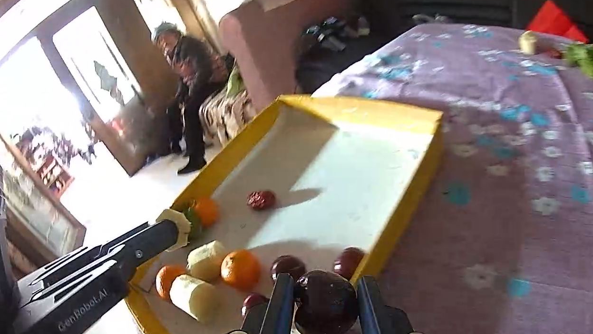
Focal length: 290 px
Operator: Can you tell whether the orange @ <240, 266> is broader than 50mm? Answer yes or no.
Robot: no
Operator: Next, the distance between the pale peeled fruit chunk @ <196, 296> and the orange @ <240, 266>. Give it in millimeters.
Robot: 46mm
Operator: How far from the camera would you say the pale peeled fruit chunk @ <196, 296> is, in millimeters?
Robot: 217mm
